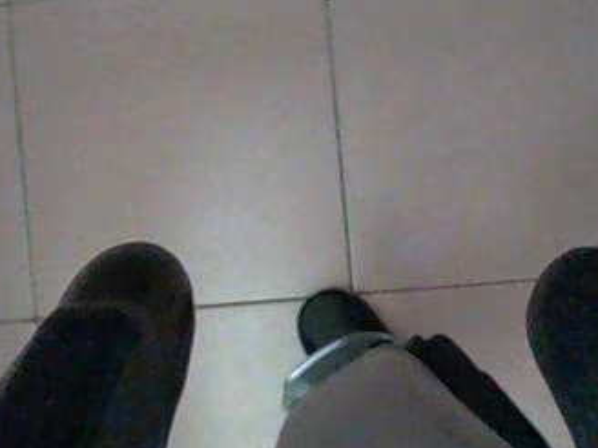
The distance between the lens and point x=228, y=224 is 64.5cm.
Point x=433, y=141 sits 62.4cm from the camera.
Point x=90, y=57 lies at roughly 64.8cm from the camera.
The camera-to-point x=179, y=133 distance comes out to 64.3cm.
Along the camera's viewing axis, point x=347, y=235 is 63.4cm out.
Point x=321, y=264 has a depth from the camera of 63.7cm.
